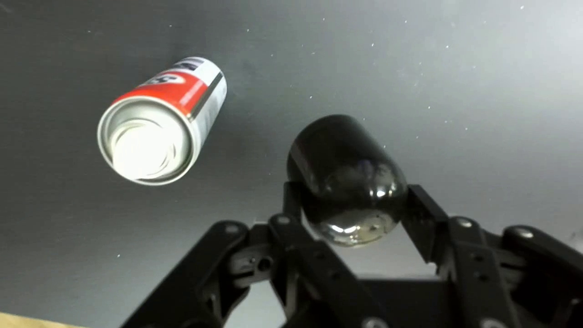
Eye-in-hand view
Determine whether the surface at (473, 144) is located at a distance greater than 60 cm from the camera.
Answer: No
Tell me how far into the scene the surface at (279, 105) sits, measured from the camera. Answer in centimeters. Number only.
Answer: 32.2
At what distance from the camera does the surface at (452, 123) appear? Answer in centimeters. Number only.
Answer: 34.3
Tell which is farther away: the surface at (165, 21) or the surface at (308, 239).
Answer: surface at (165, 21)
